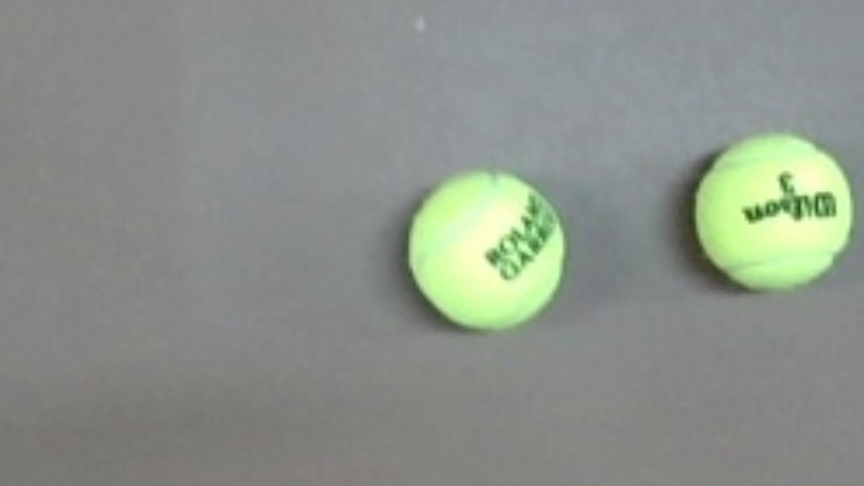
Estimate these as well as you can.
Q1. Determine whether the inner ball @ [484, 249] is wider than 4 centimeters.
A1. yes

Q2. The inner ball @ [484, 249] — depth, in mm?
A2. 567 millimeters

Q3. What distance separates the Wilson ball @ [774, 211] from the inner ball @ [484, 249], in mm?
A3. 124 millimeters

